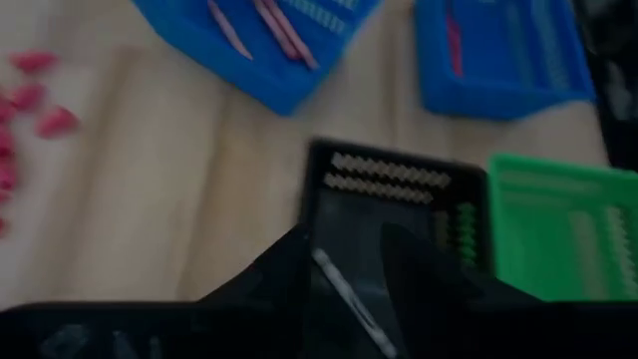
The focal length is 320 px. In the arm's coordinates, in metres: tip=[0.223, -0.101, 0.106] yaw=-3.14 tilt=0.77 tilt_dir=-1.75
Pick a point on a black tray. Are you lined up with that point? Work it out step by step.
Black tray: at (373, 185)
Spot straight below the gripper: (308, 279)
Offset right in the picture: about 0.040 m
Offset up in the picture: about 0.059 m
Picture right, in the arm's axes = (cos(yaw), sin(yaw)) = (cos(-3.14), sin(-3.14)) = (-1.000, -0.002)
Picture up, in the arm's axes = (-sin(yaw), cos(yaw)) = (0.002, -1.000)
Move = offset right * picture right + offset up * picture up = 0.040 * (-1.000, -0.002) + 0.059 * (0.002, -1.000) = (-0.040, -0.059) m
Target = tip + move = (0.223, -0.101) + (-0.040, -0.059) = (0.183, -0.160) m
Length of the move = sqrt((-0.040)^2 + (-0.059)^2) = 0.071 m
Lined up (within 0.02 m)? 0.071 >= 0.02, so no
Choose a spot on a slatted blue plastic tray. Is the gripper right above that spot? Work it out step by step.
Slatted blue plastic tray: at (273, 78)
Spot straight below the gripper: (308, 279)
Offset right in the picture: about -0.031 m
Offset up in the picture: about 0.108 m
Picture right, in the arm's axes = (cos(yaw), sin(yaw)) = (cos(-3.14), sin(-3.14)) = (-1.000, -0.002)
Picture up, in the arm's axes = (-sin(yaw), cos(yaw)) = (0.002, -1.000)
Move = offset right * picture right + offset up * picture up = -0.031 * (-1.000, -0.002) + 0.108 * (0.002, -1.000) = (0.031, -0.108) m
Target = tip + move = (0.223, -0.101) + (0.031, -0.108) = (0.254, -0.209) m
Length of the move = sqrt(0.031^2 + (-0.108)^2) = 0.112 m
Lined up (within 0.02 m)? 0.112 >= 0.02, so no
